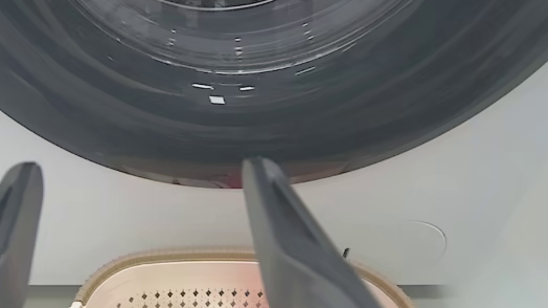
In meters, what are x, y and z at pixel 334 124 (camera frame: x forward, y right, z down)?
(0.360, 0.038, -0.020)

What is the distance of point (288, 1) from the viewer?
0.372m

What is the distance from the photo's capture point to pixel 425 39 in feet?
1.125

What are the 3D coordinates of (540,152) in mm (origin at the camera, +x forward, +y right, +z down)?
(471, 206, -4)

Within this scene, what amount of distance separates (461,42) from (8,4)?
276 millimetres

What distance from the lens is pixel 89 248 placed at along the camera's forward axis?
18.44 inches

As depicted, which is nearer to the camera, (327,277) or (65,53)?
(327,277)

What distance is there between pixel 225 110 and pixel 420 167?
189 mm

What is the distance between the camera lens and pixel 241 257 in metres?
0.435

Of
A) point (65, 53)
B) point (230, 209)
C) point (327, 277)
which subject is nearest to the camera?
point (327, 277)

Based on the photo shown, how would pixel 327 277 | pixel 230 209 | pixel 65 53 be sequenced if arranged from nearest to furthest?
pixel 327 277
pixel 65 53
pixel 230 209

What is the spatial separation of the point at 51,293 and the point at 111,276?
0.536ft

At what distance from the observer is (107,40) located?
320 mm

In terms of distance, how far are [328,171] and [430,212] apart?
15.5 centimetres

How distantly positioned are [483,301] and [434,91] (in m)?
0.344

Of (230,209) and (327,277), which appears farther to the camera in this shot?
(230,209)

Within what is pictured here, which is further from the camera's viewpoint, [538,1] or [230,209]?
[230,209]

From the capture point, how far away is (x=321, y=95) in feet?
1.158

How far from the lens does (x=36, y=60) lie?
0.293 meters

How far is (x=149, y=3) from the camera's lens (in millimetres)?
347

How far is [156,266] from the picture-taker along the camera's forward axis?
16.66 inches

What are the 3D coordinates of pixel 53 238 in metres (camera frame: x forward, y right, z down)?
(0.451, -0.199, 0.082)

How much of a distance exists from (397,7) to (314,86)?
0.246 feet
